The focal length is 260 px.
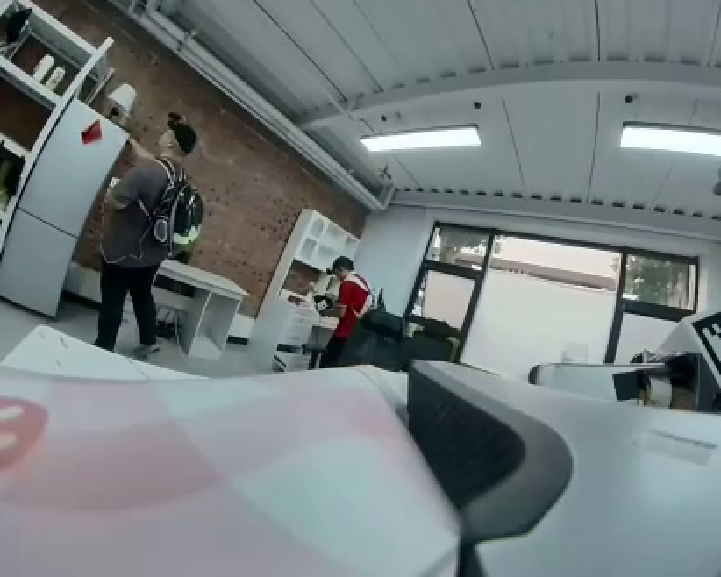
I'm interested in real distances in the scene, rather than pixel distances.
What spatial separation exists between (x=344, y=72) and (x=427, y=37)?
81.9 cm

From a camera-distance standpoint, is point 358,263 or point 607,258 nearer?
point 607,258

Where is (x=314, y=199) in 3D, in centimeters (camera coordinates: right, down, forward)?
(-60.1, -113.5, 323.5)

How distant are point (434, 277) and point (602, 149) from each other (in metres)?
2.429

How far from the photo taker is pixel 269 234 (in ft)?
9.674

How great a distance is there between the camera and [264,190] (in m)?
2.739

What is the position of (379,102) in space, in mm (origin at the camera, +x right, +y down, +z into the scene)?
(138, -1518, 1819)

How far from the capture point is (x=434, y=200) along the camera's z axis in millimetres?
3267

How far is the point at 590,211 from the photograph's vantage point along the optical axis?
2.062m

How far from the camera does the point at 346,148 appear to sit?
115.84 inches

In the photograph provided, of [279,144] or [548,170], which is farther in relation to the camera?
[279,144]

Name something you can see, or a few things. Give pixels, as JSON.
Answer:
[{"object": "pink cloth", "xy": [88, 483]}]

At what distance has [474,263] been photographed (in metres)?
3.137

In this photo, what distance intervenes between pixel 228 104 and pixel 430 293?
3260 millimetres

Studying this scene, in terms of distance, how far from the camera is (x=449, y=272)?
10.898 feet

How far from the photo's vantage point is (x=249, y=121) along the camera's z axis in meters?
2.355

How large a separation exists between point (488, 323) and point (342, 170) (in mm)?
2525

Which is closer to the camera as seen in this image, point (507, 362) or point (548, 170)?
point (548, 170)
